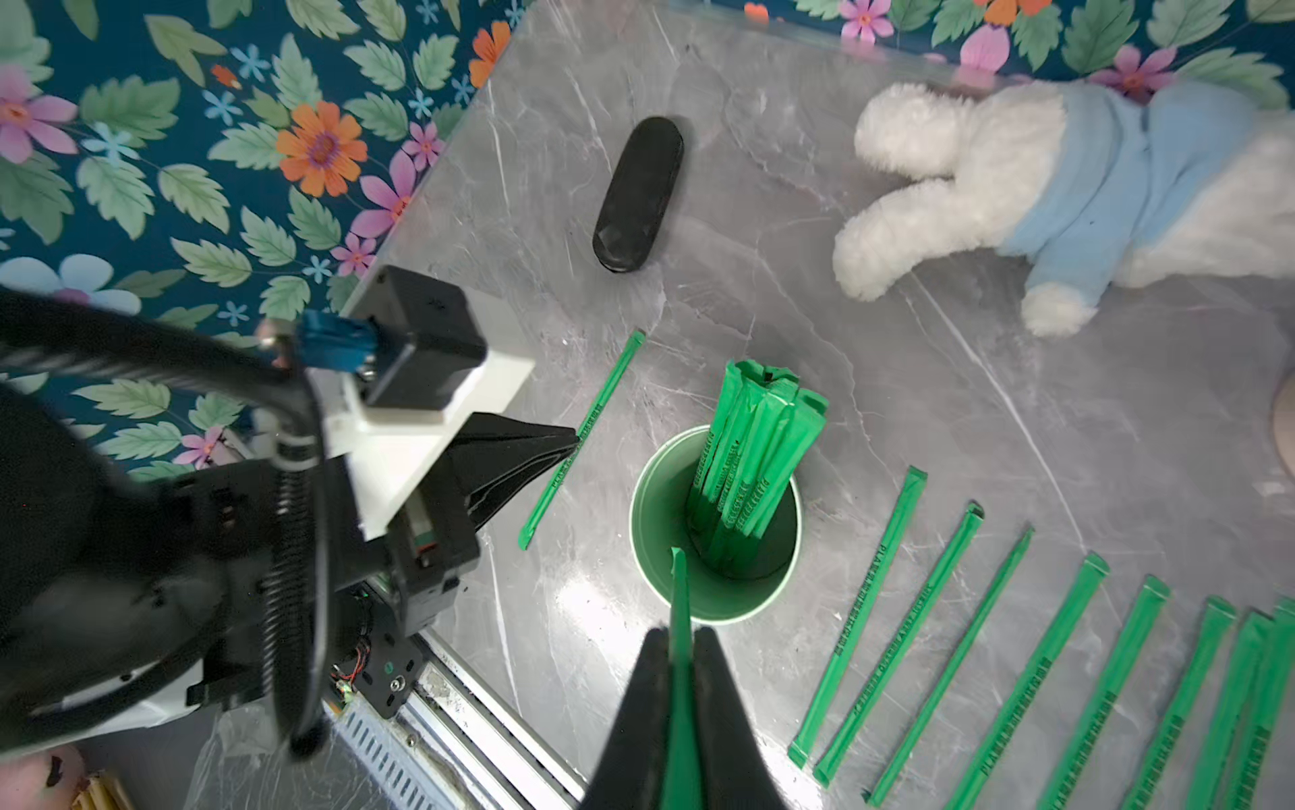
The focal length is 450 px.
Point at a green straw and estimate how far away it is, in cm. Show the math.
Pixel: (636, 339)
Edges: (520, 546), (641, 331)
Size in the image = √((641 - 520)² + (546 - 331)²) = 247 px
Actual size ≈ 23.8 cm
Depth = focal length · actual size / size in the image = 450 · 23.8 / 247 = 43.4 cm
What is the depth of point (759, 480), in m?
0.27
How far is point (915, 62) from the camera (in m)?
0.46
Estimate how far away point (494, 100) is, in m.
0.60
